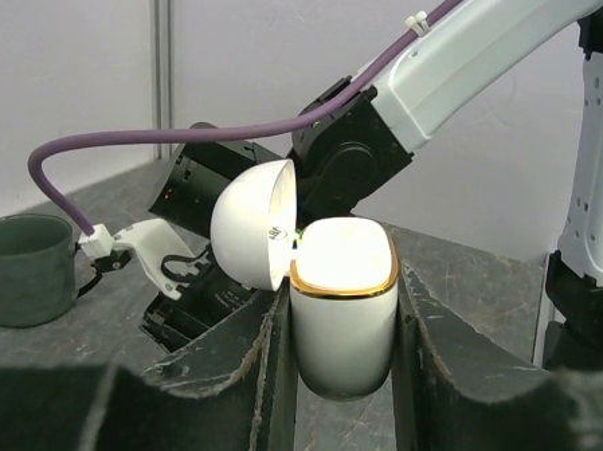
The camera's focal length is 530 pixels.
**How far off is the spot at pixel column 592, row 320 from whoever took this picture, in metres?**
0.444 metres

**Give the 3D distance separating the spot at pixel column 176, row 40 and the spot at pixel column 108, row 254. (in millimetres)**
667 millimetres

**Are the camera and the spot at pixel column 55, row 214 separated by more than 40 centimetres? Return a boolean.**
true

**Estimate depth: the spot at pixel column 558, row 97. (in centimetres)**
70.0 centimetres

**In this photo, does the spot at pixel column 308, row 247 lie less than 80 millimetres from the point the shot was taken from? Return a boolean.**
false

